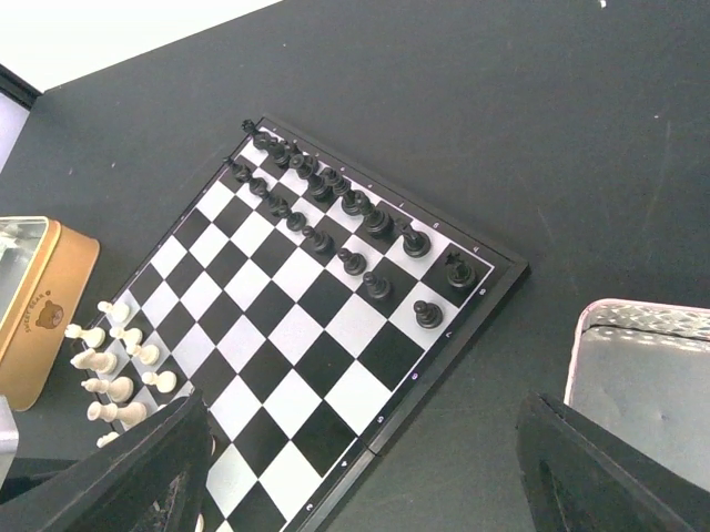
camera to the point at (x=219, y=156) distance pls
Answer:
Close to 17.0 inches.
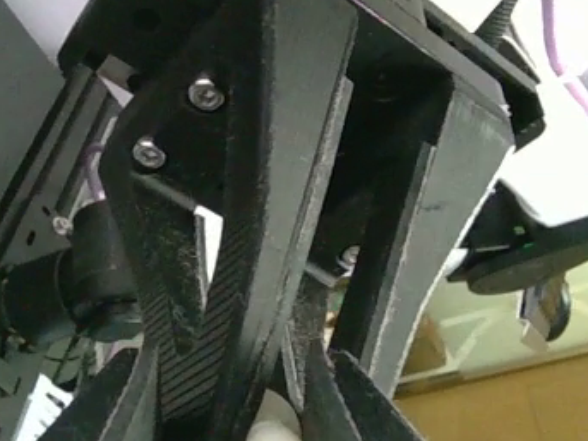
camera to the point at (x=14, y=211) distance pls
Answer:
Close to 20.7 inches.
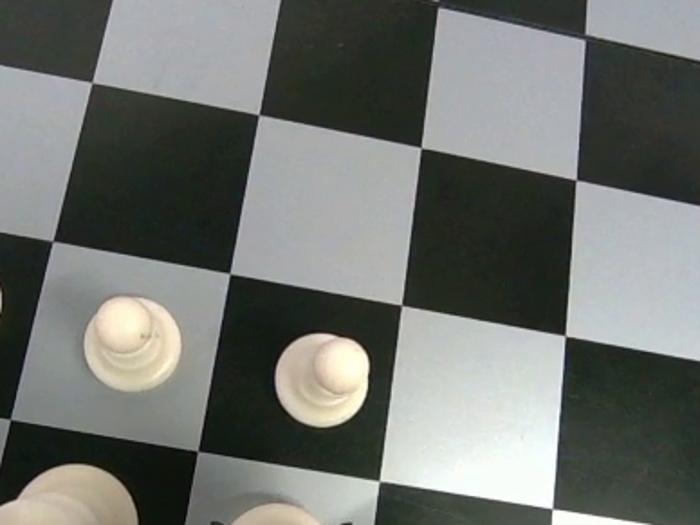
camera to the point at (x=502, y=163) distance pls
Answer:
Close to 5.6 inches.
